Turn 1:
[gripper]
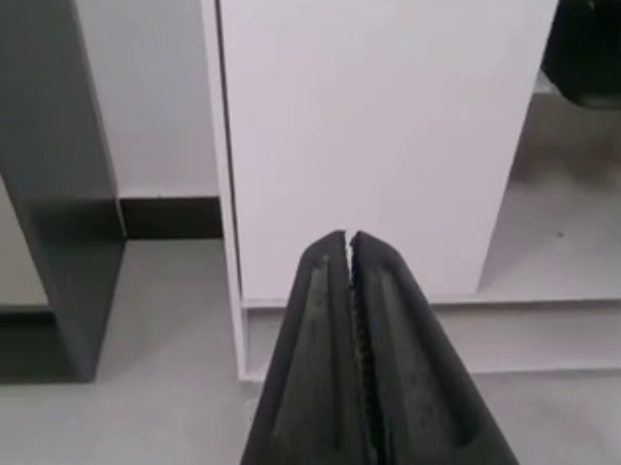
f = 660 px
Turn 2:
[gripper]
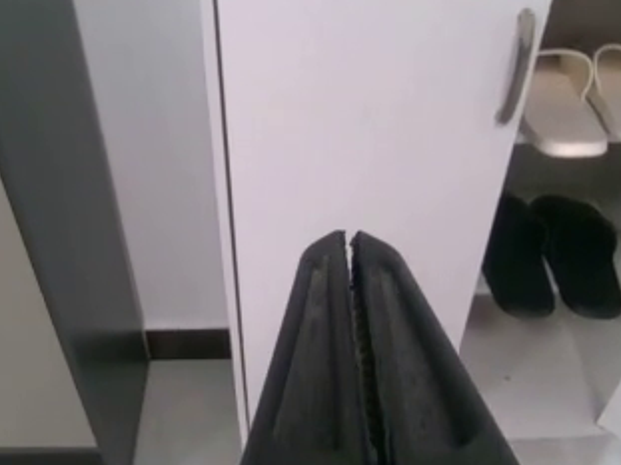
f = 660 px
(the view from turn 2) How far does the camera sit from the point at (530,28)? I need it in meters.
0.444 metres
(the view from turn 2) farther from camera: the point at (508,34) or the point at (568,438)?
the point at (568,438)
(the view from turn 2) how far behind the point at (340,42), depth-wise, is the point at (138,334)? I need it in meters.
0.468 metres
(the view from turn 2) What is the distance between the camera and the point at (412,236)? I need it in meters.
0.557 metres
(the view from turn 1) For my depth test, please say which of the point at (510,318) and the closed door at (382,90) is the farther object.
the point at (510,318)
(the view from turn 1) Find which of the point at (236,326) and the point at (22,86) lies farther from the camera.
the point at (236,326)
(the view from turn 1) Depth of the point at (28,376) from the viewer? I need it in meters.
0.644 metres
